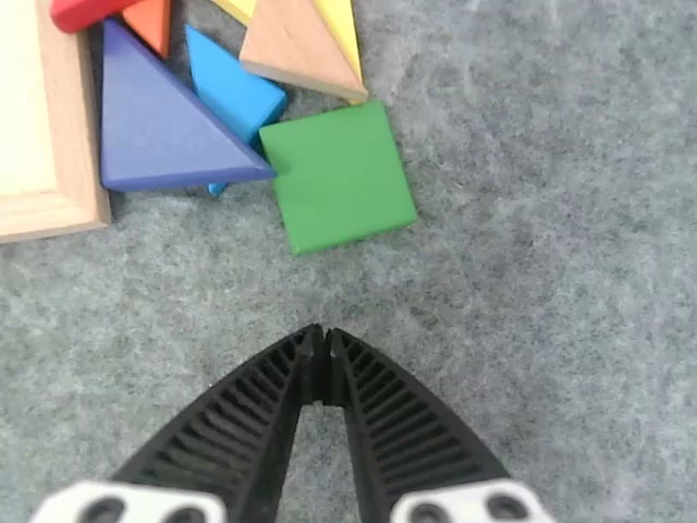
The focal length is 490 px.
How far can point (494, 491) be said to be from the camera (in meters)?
0.075

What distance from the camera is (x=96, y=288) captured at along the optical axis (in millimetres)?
135

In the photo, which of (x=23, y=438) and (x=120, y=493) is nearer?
(x=120, y=493)

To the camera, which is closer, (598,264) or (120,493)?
(120,493)

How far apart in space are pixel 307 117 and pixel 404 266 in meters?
0.050

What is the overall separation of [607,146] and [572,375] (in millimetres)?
69

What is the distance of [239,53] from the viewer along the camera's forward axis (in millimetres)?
147

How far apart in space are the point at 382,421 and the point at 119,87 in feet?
0.367

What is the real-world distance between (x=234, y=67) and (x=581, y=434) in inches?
5.63

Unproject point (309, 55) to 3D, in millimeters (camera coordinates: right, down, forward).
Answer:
(-9, -55, 137)

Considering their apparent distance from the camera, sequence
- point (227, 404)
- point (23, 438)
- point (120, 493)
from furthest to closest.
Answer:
point (23, 438) → point (227, 404) → point (120, 493)

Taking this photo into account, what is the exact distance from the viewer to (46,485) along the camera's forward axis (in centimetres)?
13.0

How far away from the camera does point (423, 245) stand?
0.463 ft

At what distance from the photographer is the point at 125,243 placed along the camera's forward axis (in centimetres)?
13.6

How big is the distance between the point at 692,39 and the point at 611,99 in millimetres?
36

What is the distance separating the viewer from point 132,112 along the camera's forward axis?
5.33 inches

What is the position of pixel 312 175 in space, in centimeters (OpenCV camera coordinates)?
(-0.9, -2.2, 13.8)

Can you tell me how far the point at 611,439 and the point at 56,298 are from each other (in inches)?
6.28

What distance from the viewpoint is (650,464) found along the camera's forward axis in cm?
14.3

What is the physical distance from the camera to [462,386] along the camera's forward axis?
0.454 ft

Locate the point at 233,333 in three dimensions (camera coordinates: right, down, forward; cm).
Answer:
(-3.0, 2.1, 13.5)

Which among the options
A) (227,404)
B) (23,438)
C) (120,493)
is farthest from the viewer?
(23,438)
